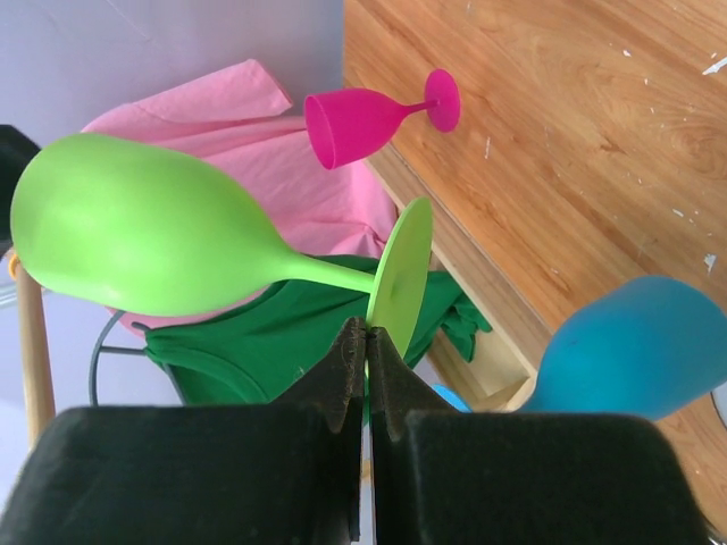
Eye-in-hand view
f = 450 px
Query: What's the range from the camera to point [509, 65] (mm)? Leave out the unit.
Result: 431
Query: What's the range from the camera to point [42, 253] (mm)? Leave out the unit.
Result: 181
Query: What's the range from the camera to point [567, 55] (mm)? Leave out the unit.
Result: 370
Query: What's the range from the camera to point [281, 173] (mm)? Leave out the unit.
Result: 750
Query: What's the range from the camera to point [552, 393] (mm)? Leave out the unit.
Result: 252
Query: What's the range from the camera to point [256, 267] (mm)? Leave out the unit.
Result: 184
